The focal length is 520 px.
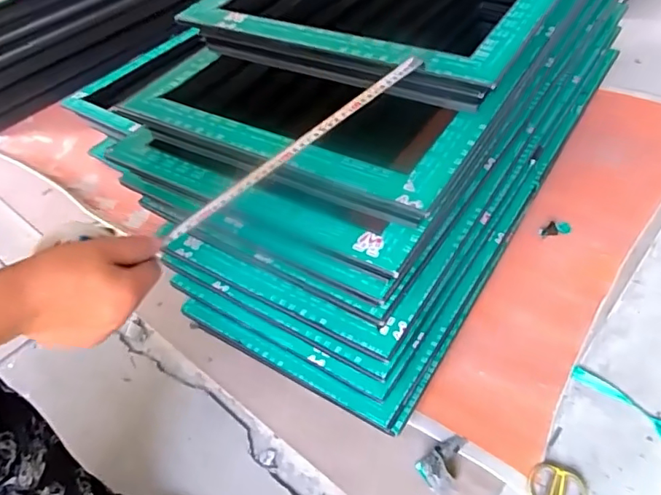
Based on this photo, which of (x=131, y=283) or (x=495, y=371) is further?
(x=495, y=371)

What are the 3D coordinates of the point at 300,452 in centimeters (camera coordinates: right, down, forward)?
(-5.6, 38.8, 99.4)

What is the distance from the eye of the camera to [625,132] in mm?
1512

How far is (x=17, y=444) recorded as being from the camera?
667mm

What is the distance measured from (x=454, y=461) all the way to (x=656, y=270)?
25.91 inches

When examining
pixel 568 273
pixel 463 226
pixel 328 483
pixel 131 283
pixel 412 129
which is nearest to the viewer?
pixel 131 283

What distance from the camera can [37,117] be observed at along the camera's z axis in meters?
1.863

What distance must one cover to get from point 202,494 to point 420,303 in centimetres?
54.8

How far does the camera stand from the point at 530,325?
1095 millimetres

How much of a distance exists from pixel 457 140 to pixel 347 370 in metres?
0.422

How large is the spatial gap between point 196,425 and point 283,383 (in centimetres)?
18.7

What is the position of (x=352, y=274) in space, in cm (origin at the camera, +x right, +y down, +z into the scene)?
(2.8, 3.4, 65.5)

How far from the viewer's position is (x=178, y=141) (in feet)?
2.496

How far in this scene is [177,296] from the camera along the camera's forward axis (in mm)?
1268

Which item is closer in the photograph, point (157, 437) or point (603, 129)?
point (157, 437)

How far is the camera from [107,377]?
3.783 ft

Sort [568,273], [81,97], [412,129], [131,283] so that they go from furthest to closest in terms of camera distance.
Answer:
[81,97] > [412,129] > [568,273] > [131,283]

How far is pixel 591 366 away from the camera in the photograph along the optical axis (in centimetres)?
103.4

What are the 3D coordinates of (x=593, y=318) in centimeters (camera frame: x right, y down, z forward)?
(55.5, 15.0, 109.1)

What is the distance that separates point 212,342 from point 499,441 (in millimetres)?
637

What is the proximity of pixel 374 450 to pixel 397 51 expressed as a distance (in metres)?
0.708

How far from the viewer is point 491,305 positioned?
1.136 meters

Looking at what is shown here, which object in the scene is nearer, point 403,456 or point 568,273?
point 403,456
